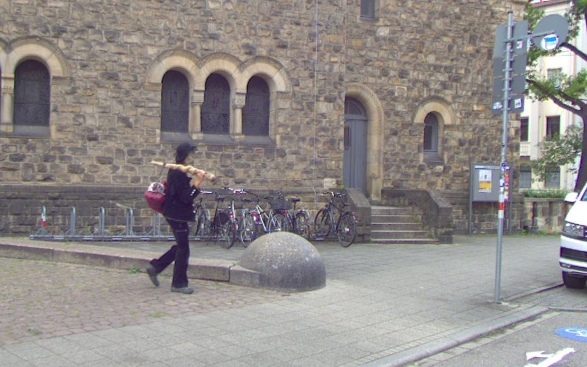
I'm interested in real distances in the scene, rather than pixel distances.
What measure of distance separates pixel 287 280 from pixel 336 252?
12.4 ft

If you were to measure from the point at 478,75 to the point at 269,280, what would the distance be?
1239 cm

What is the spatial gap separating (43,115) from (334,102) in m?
6.98

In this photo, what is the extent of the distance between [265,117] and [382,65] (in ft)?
13.3

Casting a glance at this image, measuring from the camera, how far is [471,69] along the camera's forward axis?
725 inches

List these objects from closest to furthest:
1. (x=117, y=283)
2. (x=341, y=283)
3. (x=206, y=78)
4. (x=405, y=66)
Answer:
1. (x=117, y=283)
2. (x=341, y=283)
3. (x=206, y=78)
4. (x=405, y=66)

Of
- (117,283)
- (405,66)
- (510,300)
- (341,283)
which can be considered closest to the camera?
(117,283)

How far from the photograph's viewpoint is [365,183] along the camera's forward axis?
677 inches

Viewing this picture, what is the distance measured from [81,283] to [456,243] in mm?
9978

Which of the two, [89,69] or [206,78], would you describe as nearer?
[89,69]

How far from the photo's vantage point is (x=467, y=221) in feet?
59.8

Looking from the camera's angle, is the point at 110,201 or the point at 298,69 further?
the point at 298,69

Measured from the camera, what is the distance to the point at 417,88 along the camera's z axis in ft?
57.9

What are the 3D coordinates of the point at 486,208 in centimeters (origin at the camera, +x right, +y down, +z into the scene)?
(540, 71, 1860)

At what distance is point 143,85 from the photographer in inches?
513

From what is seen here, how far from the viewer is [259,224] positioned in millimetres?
13407

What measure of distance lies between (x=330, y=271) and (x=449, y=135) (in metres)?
9.51

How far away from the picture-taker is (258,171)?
14.3 m

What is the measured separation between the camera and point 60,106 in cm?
1219

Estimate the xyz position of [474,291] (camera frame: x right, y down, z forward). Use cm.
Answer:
(243, 144, 895)

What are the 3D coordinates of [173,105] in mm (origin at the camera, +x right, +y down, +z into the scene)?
(-2766, -1753, 13766)

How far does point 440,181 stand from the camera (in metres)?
18.1

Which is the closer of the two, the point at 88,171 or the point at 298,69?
the point at 88,171
